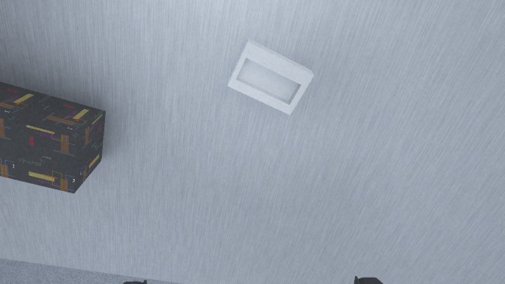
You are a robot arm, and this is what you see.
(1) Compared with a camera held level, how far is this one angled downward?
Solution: 61°
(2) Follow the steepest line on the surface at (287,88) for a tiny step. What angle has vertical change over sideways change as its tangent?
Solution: 0°
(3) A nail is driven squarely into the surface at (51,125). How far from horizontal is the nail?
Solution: 0°
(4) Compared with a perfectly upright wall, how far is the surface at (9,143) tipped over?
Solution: 90°
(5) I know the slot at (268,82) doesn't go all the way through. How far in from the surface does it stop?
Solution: 1 centimetre
